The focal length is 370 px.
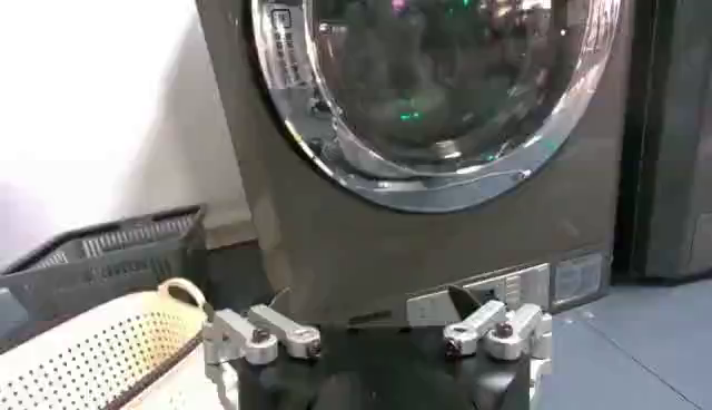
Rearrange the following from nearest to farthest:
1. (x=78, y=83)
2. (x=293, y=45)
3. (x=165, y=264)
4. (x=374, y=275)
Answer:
(x=293, y=45)
(x=374, y=275)
(x=165, y=264)
(x=78, y=83)

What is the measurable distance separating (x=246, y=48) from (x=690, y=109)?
28.64 inches

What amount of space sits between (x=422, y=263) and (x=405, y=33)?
0.36 metres

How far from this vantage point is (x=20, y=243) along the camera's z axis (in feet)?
3.83

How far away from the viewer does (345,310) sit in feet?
2.07

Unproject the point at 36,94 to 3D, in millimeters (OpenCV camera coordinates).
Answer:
(-960, -345, 1091)

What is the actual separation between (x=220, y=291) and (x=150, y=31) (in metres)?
0.84

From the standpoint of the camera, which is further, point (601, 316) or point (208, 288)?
point (208, 288)

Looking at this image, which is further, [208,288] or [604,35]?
[208,288]

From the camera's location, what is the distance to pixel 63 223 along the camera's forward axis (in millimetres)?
1189

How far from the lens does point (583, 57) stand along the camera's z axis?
0.55 metres

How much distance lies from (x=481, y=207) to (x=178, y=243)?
647 millimetres

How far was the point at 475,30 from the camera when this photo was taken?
0.54 m

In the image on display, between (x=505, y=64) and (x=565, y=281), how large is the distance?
42.3 cm

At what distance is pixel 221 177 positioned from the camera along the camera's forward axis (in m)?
1.30

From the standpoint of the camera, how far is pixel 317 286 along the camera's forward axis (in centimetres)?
61.0

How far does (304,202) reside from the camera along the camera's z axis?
562 millimetres

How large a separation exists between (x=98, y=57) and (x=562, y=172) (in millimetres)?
1308

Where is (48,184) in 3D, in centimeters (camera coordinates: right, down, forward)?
(-97.7, -8.0, 115.3)

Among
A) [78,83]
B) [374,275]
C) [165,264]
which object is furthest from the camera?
[78,83]

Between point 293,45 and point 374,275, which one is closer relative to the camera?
point 293,45

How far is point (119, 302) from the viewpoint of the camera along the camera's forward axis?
2.010 feet

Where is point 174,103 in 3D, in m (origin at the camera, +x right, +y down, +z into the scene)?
(-0.604, -0.352, 1.206)
